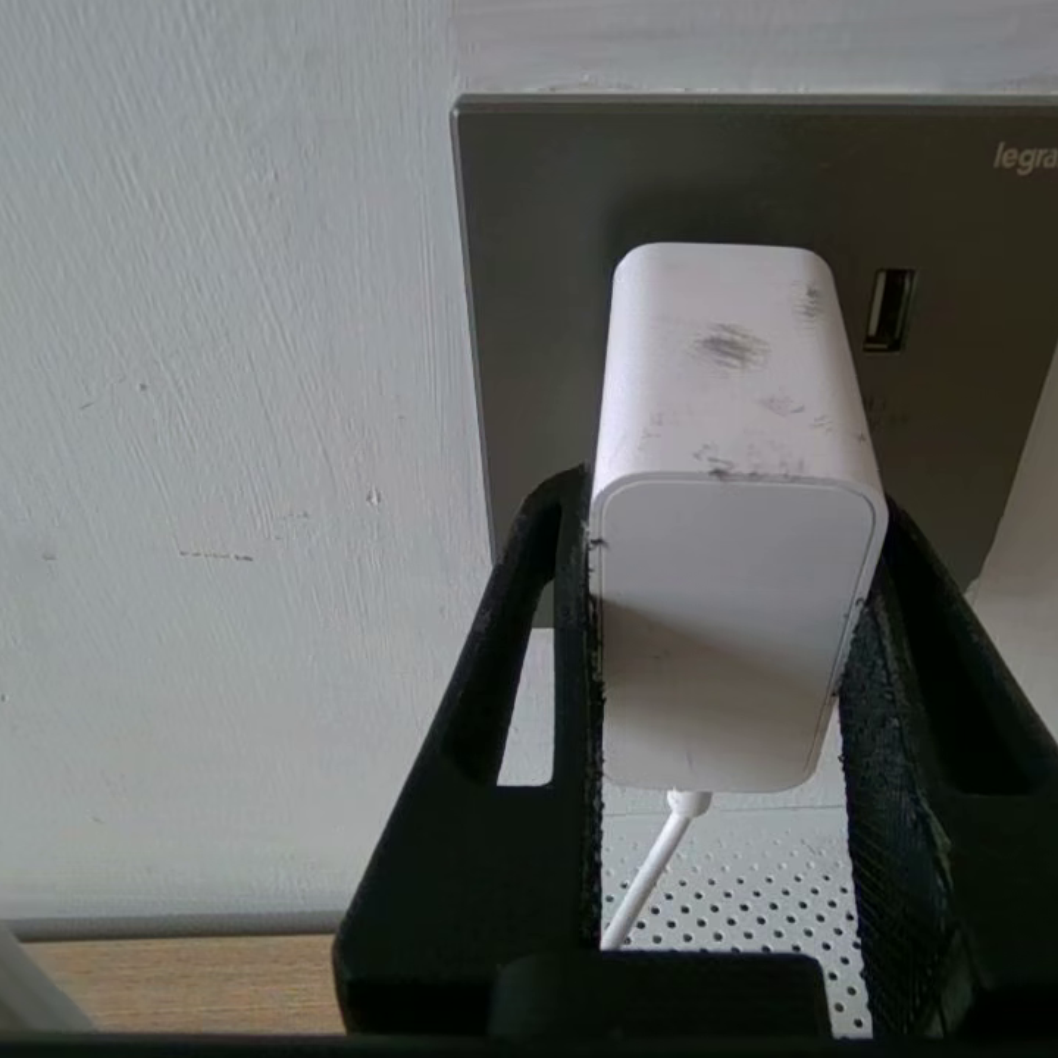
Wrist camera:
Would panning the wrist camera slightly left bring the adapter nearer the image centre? no
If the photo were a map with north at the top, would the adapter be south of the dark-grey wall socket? yes
